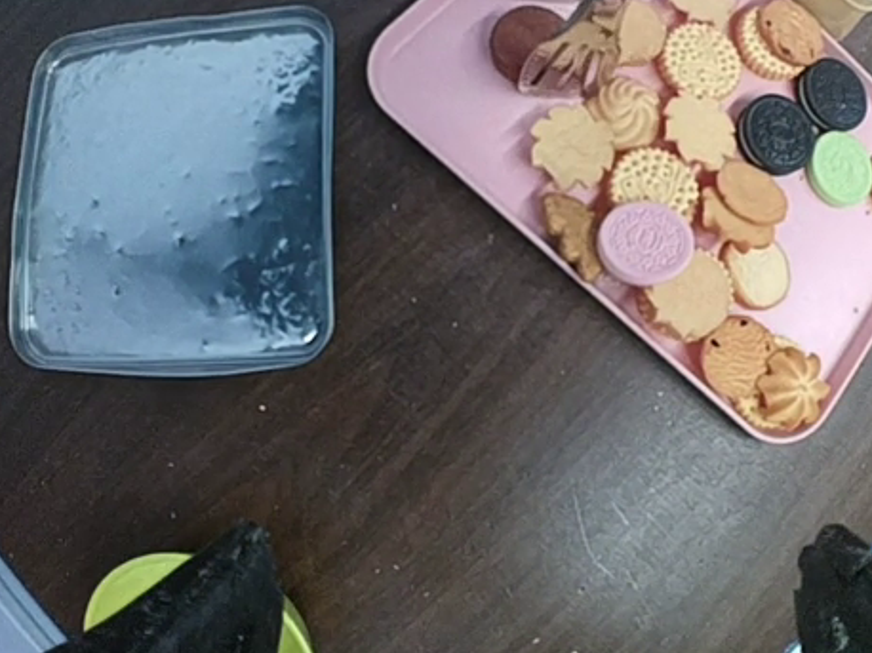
(1) Which direction, right or left, do you sweep the green cookie to get it farther from the gripper, as the camera sees it?
Solution: right
(2) If something struck the green cookie on its left as seen in the photo, would the green cookie move toward the middle or the edge of the frame?
Solution: the edge
